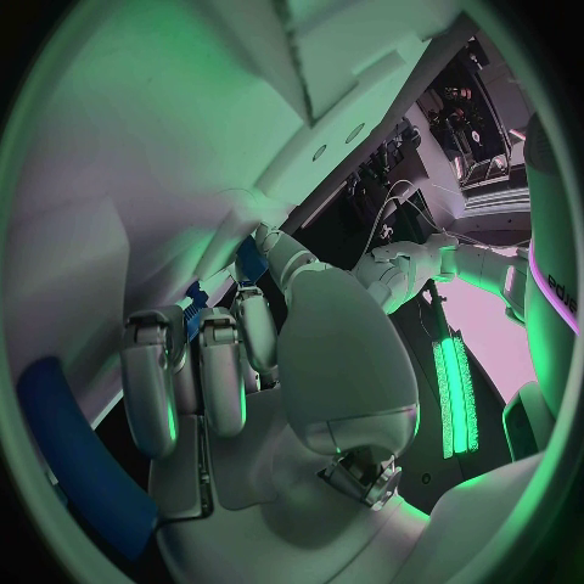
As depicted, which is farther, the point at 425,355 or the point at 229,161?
the point at 425,355

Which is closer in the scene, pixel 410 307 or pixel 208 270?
pixel 208 270

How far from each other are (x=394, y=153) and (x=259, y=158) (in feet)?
5.054

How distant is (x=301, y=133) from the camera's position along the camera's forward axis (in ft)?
0.247

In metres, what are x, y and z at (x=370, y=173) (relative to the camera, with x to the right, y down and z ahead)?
(0.385, -0.437, 0.622)

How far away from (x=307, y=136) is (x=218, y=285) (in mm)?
187

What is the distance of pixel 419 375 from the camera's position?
1298 mm

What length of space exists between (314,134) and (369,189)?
1.497 m

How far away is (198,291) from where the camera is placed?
0.421 ft

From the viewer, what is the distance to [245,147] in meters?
0.058

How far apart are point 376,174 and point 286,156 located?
0.783 meters

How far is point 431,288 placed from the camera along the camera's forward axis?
0.556 metres

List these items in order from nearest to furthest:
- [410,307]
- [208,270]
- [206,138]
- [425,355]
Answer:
[206,138] < [208,270] < [425,355] < [410,307]

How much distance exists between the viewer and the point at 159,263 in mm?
65

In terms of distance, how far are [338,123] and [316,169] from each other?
5.2cm

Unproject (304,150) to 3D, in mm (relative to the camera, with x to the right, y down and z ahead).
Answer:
(10, -65, 81)

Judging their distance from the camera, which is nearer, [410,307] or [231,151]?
[231,151]

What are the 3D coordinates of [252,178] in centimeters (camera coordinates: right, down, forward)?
(-1.9, -5.1, 8.2)

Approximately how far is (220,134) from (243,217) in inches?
2.21

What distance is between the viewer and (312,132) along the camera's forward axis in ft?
0.241

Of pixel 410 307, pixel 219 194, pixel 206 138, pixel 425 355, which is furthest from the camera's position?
pixel 410 307

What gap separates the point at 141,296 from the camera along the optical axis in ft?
0.217

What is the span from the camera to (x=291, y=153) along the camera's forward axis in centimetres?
8.2
